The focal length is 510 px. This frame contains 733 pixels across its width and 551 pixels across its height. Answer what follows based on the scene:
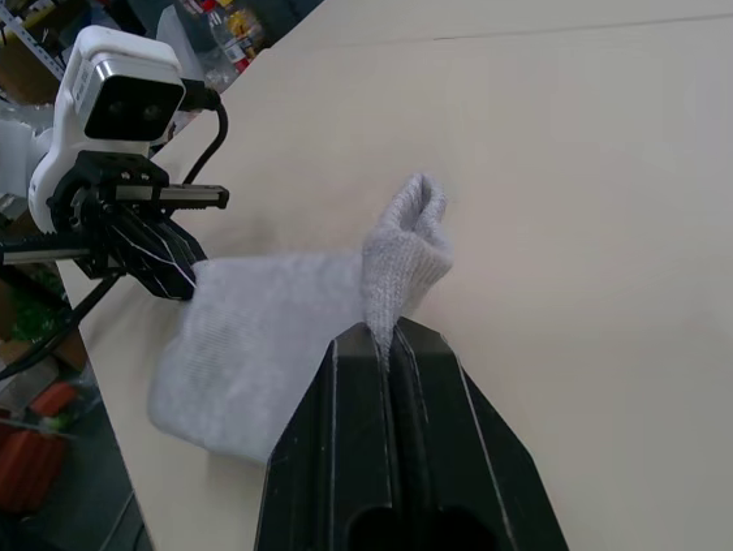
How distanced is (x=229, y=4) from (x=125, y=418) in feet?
2.875

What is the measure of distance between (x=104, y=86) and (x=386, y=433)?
9.00 inches

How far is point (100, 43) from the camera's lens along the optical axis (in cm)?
22.6

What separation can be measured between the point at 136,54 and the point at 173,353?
0.146 m

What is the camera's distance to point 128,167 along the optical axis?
0.876ft

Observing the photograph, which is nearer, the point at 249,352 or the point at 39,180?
the point at 249,352

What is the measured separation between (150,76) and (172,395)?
0.493 feet

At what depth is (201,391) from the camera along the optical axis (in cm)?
17.6

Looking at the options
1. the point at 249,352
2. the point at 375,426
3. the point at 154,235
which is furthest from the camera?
the point at 154,235

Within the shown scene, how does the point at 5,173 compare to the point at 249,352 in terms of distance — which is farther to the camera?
the point at 5,173

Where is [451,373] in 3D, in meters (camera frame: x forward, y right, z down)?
(0.073, 0.012, 0.014)

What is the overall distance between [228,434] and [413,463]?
114 millimetres

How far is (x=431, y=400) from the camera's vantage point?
68 millimetres

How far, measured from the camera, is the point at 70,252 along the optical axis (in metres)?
0.268

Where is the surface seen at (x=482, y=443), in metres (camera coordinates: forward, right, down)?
(0.064, 0.014, 0.021)

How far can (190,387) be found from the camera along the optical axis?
18.0cm

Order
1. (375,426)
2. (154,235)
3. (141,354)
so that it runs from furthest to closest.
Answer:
(141,354) → (154,235) → (375,426)

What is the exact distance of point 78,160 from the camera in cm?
26.6

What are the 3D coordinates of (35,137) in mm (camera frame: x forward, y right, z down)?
(303, -202, -84)

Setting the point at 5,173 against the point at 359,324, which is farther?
the point at 5,173

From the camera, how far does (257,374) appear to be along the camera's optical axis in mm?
162

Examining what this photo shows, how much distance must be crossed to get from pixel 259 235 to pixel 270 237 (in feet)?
0.046

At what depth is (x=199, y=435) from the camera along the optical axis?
0.171 m
